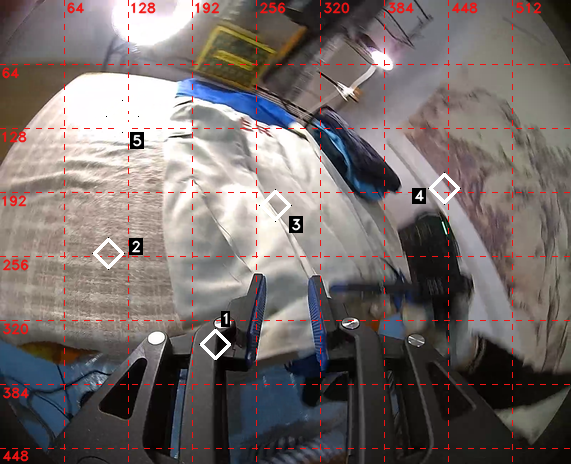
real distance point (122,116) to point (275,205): 35 cm
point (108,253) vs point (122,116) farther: Point (122,116)
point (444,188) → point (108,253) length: 145 cm
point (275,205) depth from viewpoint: 38 cm
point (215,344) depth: 7 cm
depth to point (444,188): 107 cm
